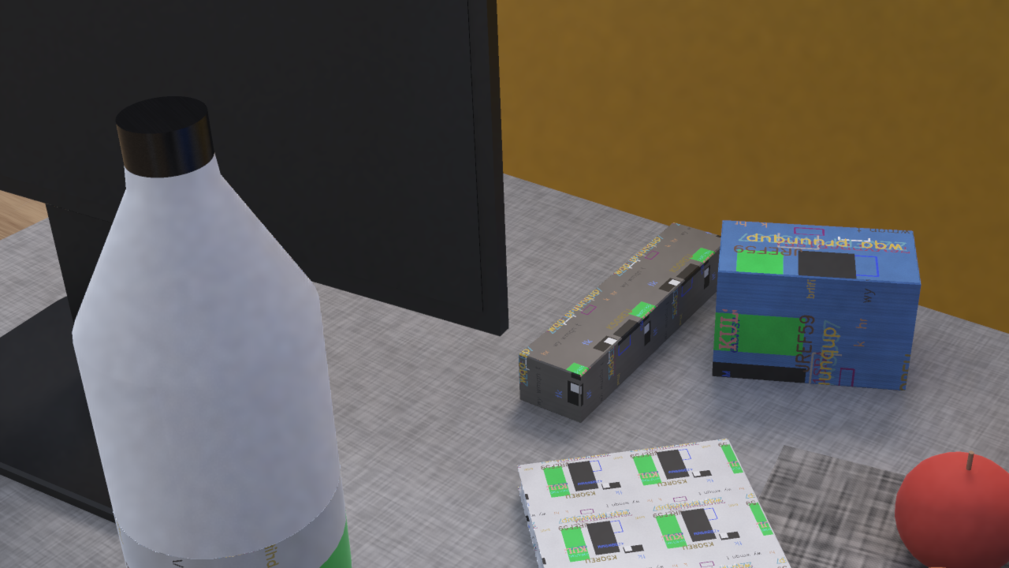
For the box @ column 620, row 323 and the bottle @ column 206, row 368, how much farther from the camera is the first? -> The front-to-back separation from the bottle @ column 206, row 368 back to the box @ column 620, row 323 is 0.38 metres.
What's the camera depth reading for the surface at column 588, row 551? -> The range from the camera to the surface at column 588, row 551 is 0.69 metres.
Identify whichever of the surface at column 601, row 536 and the surface at column 600, row 172 lies farther from the camera. -> In terms of distance to the camera, between the surface at column 601, row 536 and the surface at column 600, row 172 the larger belongs to the surface at column 600, row 172.
